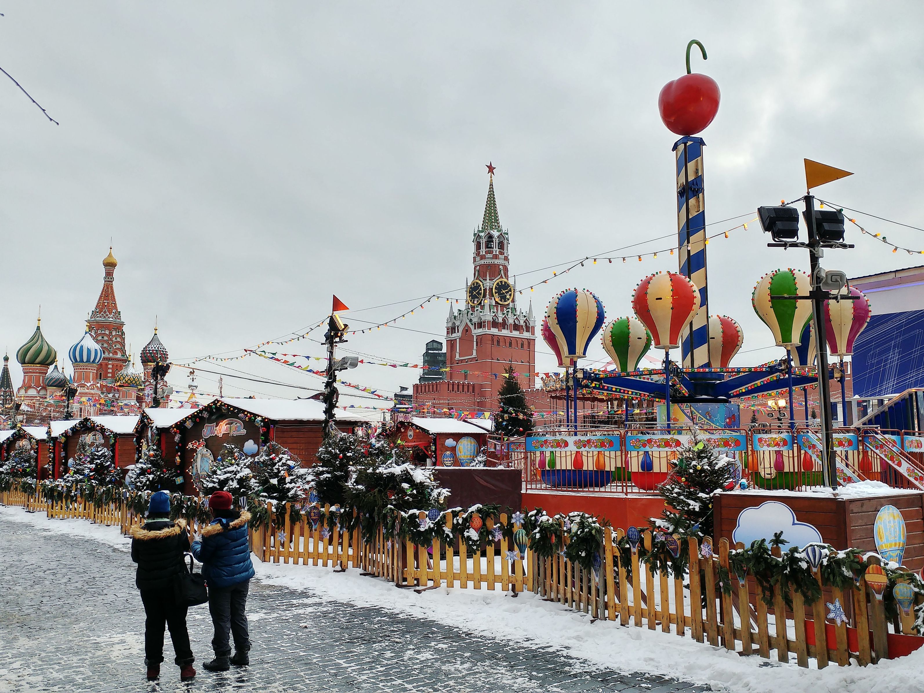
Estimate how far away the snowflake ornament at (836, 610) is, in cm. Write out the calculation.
Opposite edges: (828, 602), (839, 626)
True size ≈ 23.5 cm
Size in pixels = √((839 - 828)² + (626 - 602)²) = 26 px
Focal length ≈ 690 px
Depth = focal length · true size / size in pixels = 690 · 23.5 / 26 = 623.7 cm
